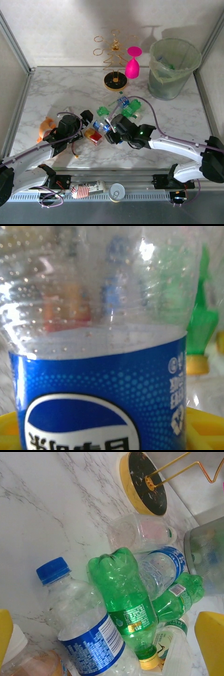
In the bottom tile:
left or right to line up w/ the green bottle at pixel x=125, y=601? Right.
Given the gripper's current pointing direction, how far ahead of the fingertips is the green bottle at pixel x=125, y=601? 9.5 cm.
